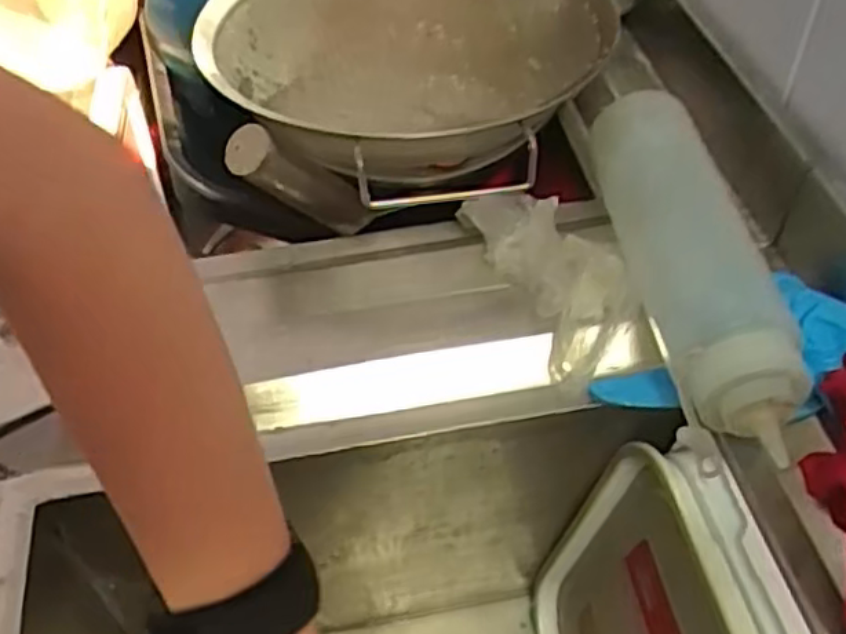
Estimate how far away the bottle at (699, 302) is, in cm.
47.8
